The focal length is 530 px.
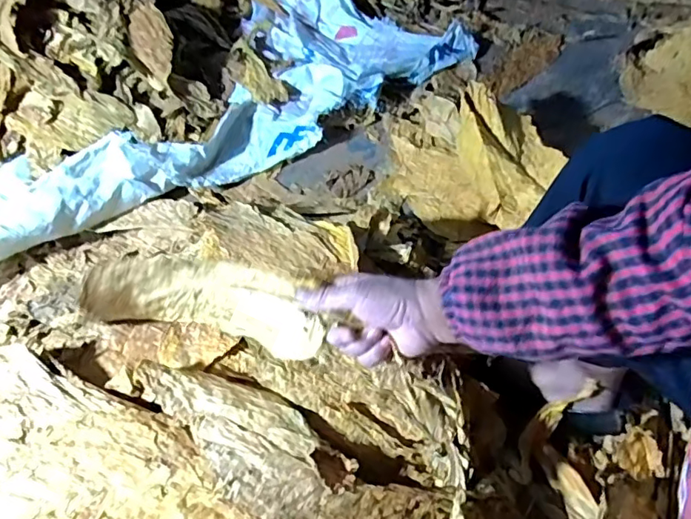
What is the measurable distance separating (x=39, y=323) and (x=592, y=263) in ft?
2.35

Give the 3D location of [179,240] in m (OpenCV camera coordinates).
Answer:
(-0.258, -0.029, 0.830)

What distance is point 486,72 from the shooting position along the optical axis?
1.10 metres

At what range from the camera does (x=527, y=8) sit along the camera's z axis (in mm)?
1211

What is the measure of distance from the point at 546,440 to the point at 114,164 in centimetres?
78.7

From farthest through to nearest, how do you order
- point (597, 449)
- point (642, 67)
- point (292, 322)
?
point (642, 67) > point (597, 449) > point (292, 322)

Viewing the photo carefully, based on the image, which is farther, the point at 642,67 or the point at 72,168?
the point at 642,67

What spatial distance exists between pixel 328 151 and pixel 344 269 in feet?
1.19

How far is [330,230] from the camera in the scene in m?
0.74

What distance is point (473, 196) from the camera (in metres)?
0.88

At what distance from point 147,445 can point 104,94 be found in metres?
0.70

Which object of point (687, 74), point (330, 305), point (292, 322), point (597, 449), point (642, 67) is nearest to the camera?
point (330, 305)

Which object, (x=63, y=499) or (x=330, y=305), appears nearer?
(x=330, y=305)

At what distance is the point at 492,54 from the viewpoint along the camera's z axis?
1119 mm

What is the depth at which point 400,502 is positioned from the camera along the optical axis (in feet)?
1.83

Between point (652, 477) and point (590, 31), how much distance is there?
947 mm

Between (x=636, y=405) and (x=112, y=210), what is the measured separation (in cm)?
84.0

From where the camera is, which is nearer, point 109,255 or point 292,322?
point 292,322

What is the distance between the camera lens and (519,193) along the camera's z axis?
0.81 metres

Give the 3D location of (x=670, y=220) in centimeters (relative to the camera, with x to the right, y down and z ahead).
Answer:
(20.4, -2.4, 33.4)

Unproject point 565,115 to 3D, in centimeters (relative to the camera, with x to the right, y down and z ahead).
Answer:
(43.6, -28.5, 105.5)

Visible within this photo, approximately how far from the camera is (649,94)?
3.425 ft

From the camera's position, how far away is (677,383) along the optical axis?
0.43 metres
